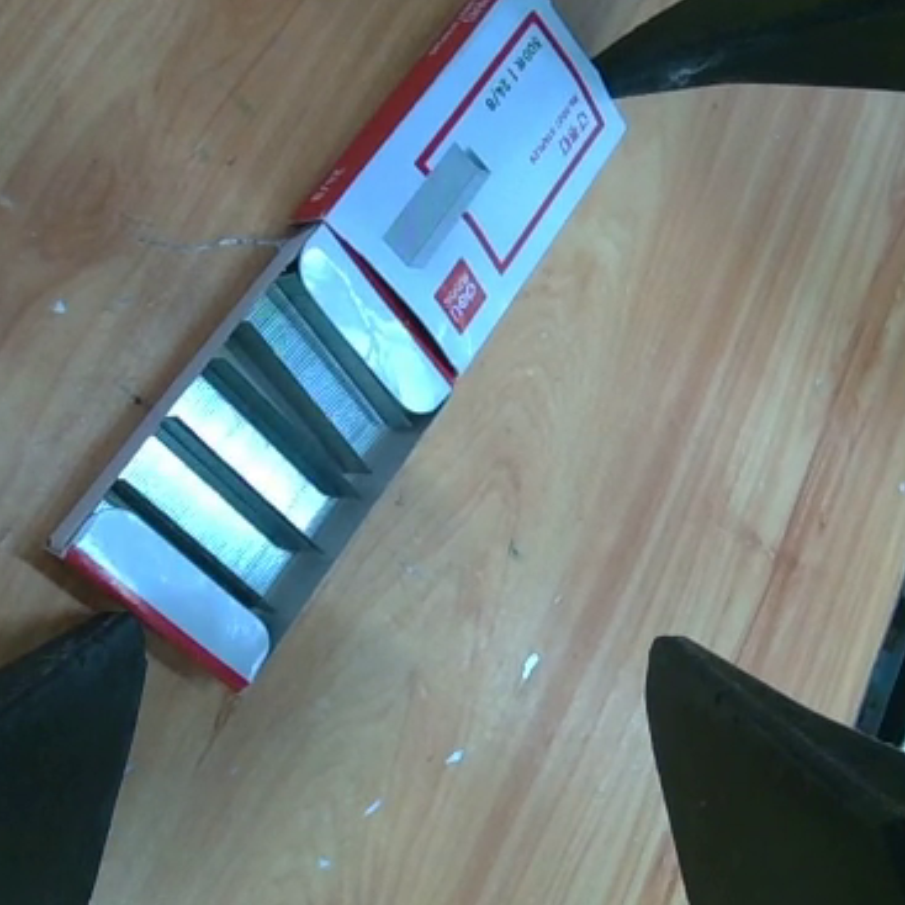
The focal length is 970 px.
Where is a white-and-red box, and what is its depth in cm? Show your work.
Position in the image: (454, 193)
Endpoints: (394, 94), (560, 227)
Size in the image = sqrt((560 - 394)^2 + (227 - 94)^2) = 213 px
Real size: about 4.0 cm
Depth = focal length * real size / size in the image = 970 * 4.0 / 213 = 18.2 cm
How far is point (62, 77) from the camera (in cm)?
14.0
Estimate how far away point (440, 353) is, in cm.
17.2
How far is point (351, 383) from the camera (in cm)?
16.5
